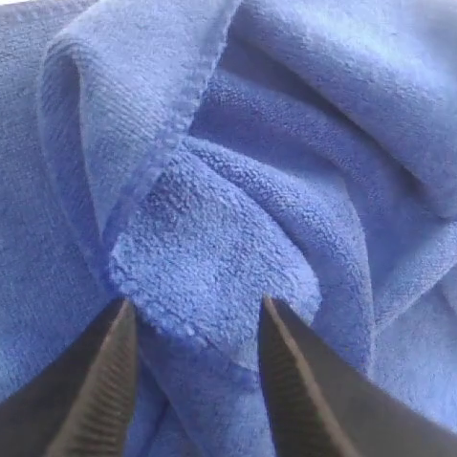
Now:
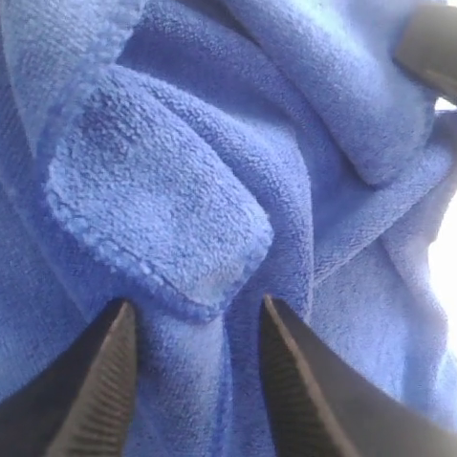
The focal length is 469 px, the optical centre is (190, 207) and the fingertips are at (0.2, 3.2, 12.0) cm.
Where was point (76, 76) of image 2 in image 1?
[146, 160]
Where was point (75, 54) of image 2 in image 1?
[145, 141]
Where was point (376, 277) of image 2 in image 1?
[435, 324]
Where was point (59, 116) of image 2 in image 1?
[132, 195]
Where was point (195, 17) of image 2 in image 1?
[247, 86]
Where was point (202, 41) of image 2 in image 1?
[254, 106]
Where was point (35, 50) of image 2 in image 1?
[112, 138]
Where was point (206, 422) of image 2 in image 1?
out of view
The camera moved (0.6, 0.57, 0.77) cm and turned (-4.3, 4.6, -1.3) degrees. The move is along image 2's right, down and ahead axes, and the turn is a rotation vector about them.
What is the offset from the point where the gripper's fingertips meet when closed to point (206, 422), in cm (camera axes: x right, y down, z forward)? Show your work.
Match in image 1: out of view, so can't triangulate
Depth ≈ 13.1 cm
Right of the camera = (x - centre x) * depth / focal length = (206 - 190) * 13.1 / 469 = 0.4 cm
Down from the camera = (y - centre y) * depth / focal length = (422 - 207) * 13.1 / 469 = 6.0 cm
Offset = (right, down, depth) - fingertips = (0.4, 6.0, 13.1) - (0.2, 3.2, 12.0) = (0.2, 2.8, 1.1) cm
Would closing now pinch that exact spot? no
